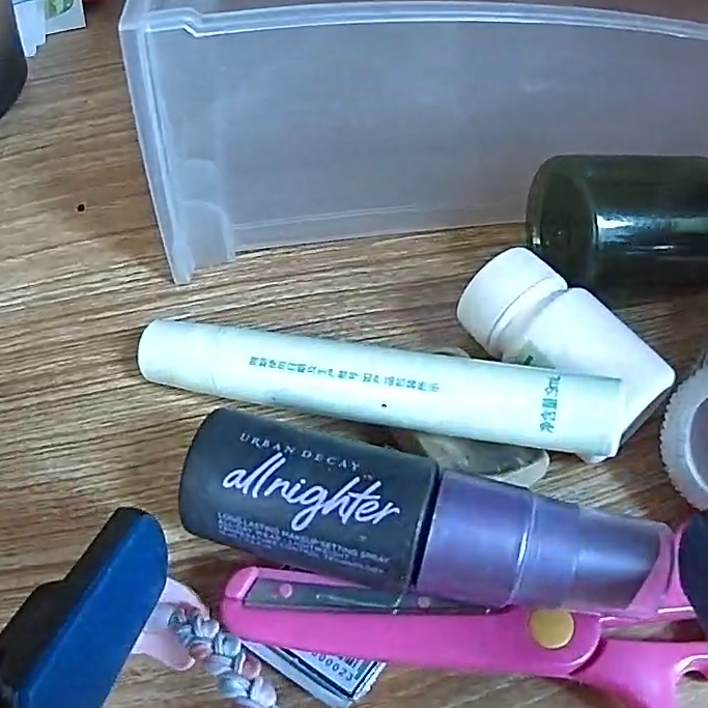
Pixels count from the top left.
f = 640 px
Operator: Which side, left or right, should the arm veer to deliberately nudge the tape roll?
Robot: right
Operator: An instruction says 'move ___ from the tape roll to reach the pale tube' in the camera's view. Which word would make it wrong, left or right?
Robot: right
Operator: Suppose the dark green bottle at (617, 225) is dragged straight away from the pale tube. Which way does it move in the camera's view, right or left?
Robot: right
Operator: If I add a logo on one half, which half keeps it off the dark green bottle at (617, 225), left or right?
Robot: left
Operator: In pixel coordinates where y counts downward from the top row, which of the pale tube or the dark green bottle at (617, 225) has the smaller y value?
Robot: the dark green bottle
